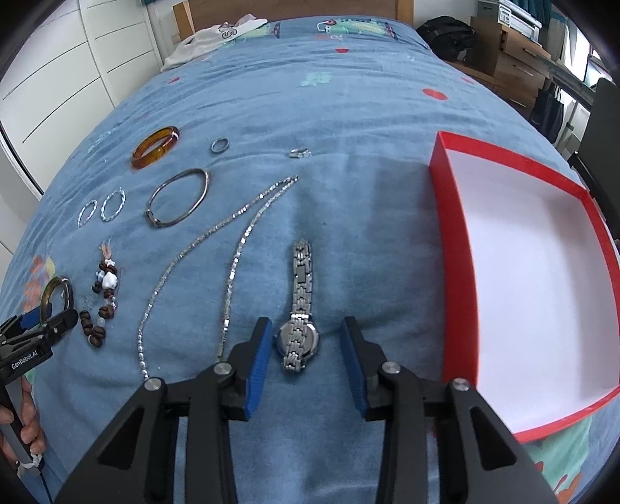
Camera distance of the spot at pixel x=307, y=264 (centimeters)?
13.5
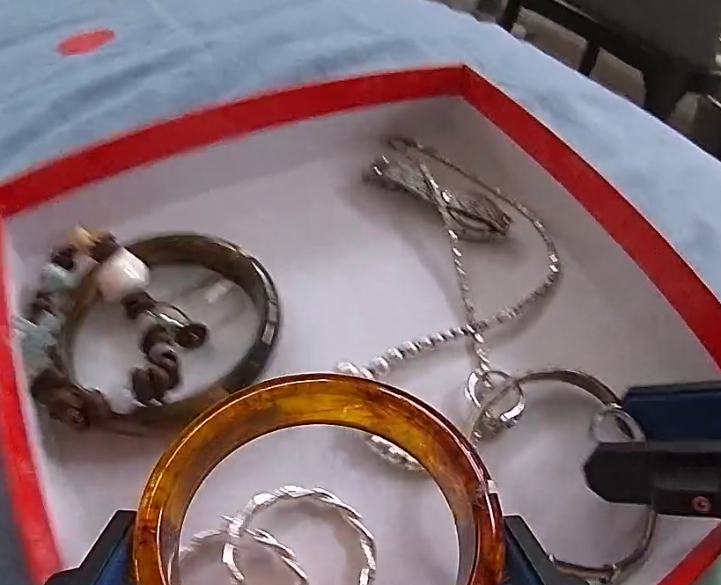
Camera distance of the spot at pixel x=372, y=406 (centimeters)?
11.7
